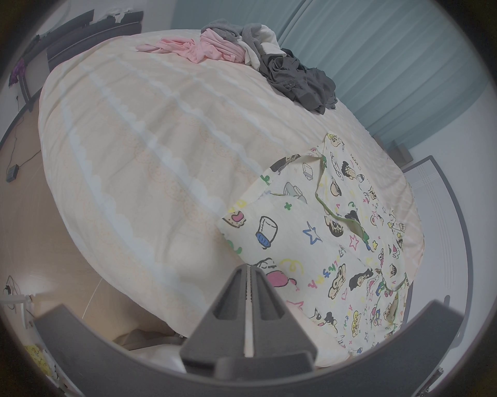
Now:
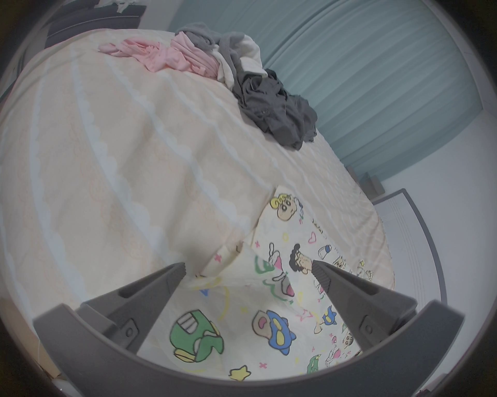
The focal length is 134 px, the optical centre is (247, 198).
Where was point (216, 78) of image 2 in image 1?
[244, 63]
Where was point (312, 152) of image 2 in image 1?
[335, 117]
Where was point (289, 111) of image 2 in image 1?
[310, 82]
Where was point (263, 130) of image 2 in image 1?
[291, 99]
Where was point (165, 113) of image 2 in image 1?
[223, 89]
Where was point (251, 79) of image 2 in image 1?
[275, 60]
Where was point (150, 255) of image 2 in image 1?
[241, 163]
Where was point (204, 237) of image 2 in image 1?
[271, 158]
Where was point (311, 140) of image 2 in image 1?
[333, 107]
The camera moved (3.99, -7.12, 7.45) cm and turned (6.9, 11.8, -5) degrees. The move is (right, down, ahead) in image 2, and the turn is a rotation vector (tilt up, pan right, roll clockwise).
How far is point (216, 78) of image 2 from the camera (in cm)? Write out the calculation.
Same point in image 1: (244, 63)
Lens distortion: too large to triangulate
Depth ≈ 27.2 cm
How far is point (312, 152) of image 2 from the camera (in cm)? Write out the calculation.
Same point in image 1: (335, 117)
Lens distortion: too large to triangulate
Depth ≈ 48.3 cm
